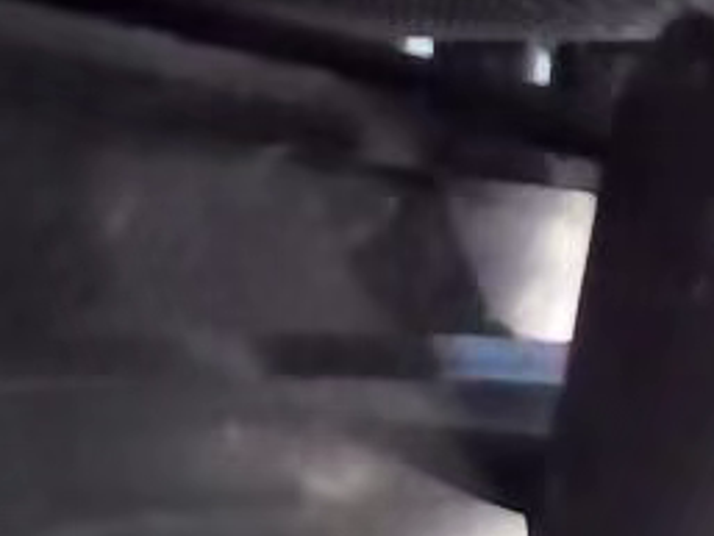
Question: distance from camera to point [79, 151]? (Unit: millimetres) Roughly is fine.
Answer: approximately 80 millimeters

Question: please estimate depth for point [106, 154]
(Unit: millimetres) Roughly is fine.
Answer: approximately 81 millimeters

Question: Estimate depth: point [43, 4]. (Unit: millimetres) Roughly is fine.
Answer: approximately 72 millimeters

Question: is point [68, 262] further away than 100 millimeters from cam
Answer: no

